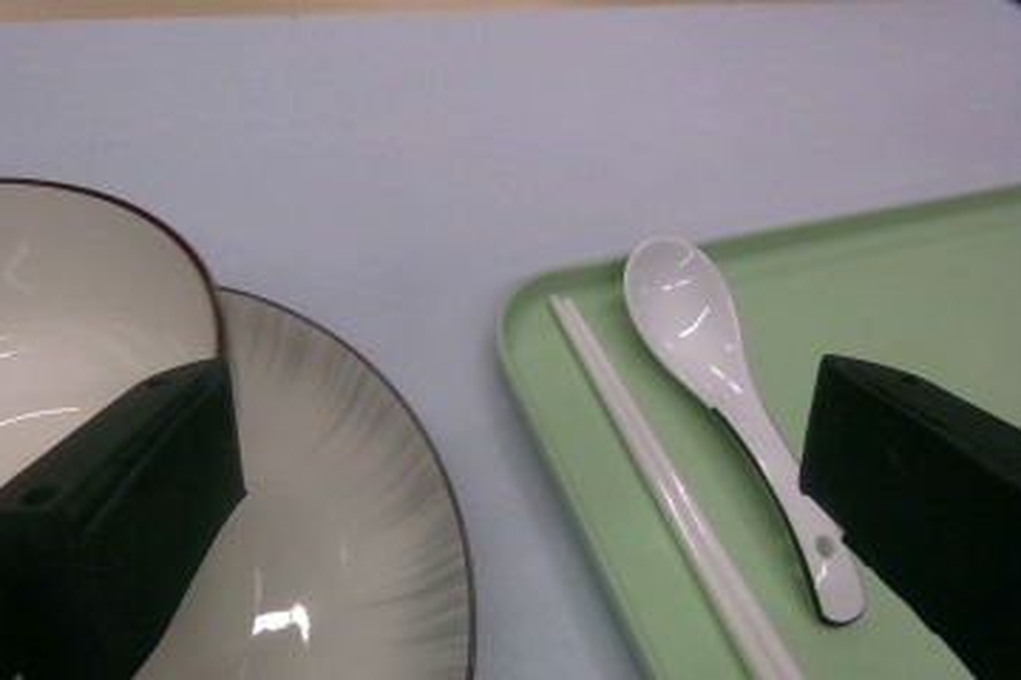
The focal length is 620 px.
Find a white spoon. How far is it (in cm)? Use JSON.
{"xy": [679, 296], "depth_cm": 22.5}
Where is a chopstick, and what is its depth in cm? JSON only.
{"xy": [758, 644], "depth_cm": 16.7}
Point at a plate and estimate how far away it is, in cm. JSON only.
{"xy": [327, 596], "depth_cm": 15.4}
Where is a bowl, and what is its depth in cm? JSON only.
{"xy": [35, 290], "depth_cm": 15.4}
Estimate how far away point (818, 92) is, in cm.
37.4
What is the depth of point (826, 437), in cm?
8.5
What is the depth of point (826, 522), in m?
0.18
